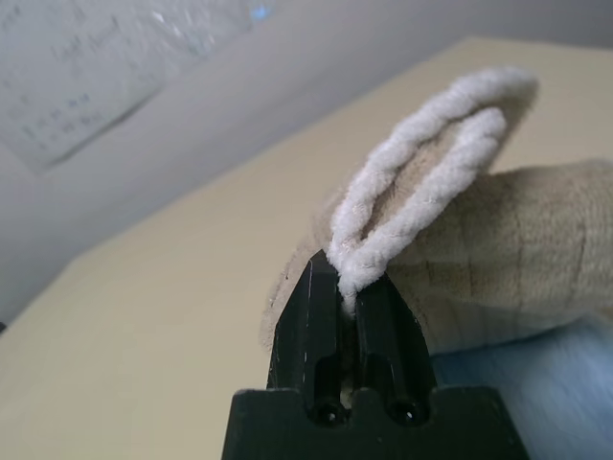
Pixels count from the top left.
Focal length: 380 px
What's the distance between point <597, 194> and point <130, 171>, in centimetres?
My estimate is 117.4 centimetres.
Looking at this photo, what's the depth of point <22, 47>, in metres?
Roughly 0.927 metres.
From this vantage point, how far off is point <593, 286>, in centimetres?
I'd estimate 13.3 centimetres.
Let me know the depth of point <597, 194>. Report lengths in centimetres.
Roughly 12.4 centimetres from the viewpoint.
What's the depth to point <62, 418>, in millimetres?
Estimated at 400 millimetres.
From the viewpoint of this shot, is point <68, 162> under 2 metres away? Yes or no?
yes
